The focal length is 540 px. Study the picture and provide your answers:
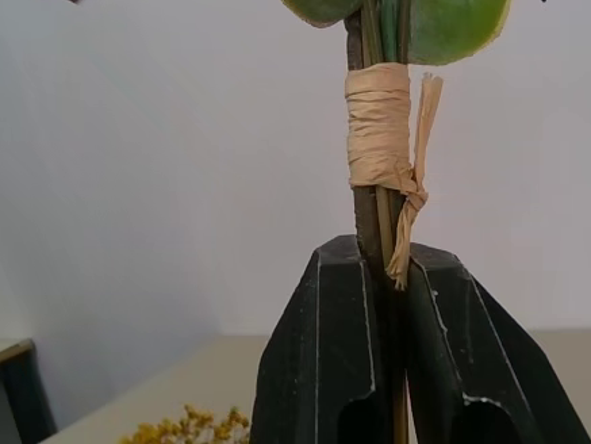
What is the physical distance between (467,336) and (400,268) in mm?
21

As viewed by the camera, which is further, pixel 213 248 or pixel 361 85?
pixel 213 248

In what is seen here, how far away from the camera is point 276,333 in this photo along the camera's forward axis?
7.2cm

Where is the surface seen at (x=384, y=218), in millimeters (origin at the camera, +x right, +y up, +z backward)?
(15, 1, -88)

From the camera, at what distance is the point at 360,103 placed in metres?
0.10

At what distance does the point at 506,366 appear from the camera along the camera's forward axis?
6.2 centimetres

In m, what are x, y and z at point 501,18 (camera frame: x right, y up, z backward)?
(0.041, 0.041, -0.103)

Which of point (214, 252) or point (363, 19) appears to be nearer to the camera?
point (363, 19)

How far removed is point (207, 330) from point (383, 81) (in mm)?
849

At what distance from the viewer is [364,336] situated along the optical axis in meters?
0.06

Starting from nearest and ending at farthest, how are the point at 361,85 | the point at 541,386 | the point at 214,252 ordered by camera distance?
1. the point at 541,386
2. the point at 361,85
3. the point at 214,252

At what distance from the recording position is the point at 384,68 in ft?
0.31

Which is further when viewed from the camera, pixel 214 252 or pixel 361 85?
pixel 214 252

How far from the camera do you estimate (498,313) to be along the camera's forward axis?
0.07 m

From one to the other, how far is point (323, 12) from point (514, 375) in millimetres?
74

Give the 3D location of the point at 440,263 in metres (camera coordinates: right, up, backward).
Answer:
(0.022, -0.006, -0.080)

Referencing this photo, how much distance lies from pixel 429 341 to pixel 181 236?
847 mm

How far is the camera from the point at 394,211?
3.49 inches

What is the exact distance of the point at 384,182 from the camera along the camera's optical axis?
8.9 cm

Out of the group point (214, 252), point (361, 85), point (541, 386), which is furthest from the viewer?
point (214, 252)

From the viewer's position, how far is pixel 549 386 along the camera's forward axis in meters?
0.06
